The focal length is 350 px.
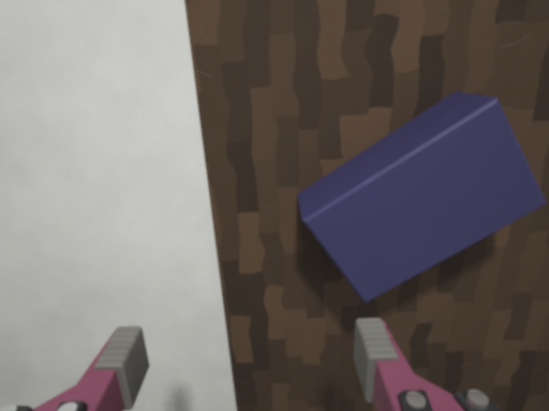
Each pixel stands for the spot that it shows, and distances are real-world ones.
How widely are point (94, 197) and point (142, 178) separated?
27 mm

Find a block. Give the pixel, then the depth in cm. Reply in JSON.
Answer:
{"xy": [421, 194], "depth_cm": 14.1}

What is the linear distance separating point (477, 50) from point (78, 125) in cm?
18.2

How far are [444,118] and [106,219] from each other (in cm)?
16.6

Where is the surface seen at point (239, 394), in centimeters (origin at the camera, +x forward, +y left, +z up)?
(22.7, 2.2, -12.0)

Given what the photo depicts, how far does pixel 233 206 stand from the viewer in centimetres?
17.9

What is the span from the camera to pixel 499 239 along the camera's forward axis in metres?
0.186

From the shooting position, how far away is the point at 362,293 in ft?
0.520

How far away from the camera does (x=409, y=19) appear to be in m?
0.147

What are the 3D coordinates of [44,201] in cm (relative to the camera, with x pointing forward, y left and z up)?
(17.8, 11.7, 0.2)

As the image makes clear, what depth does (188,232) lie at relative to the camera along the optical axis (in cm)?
18.5

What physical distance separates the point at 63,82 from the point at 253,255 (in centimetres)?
12.1

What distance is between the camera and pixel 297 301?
0.659ft

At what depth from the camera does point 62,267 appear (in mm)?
193

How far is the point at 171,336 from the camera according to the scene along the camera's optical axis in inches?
8.31
